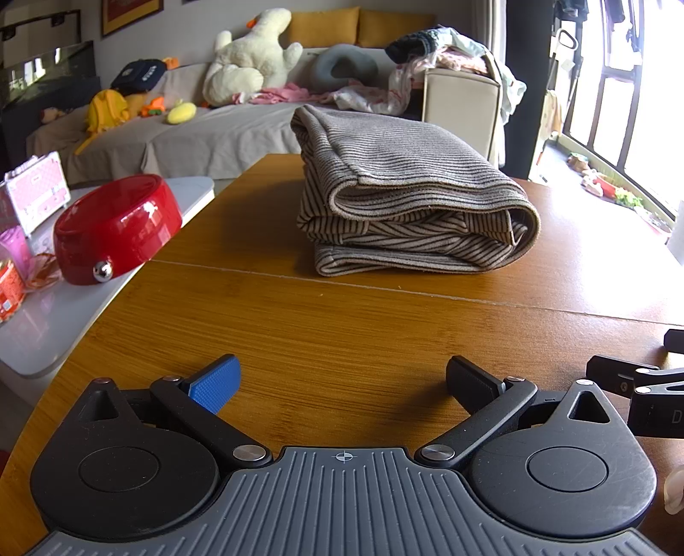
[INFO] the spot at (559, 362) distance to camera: 0.5 ft
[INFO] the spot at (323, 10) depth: 4.2 ft
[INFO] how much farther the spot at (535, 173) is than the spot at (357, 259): 4.8 ft
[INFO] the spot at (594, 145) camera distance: 8.1 ft
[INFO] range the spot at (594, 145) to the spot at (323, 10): 10.2 ft
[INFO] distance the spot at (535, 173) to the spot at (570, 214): 5.8 ft
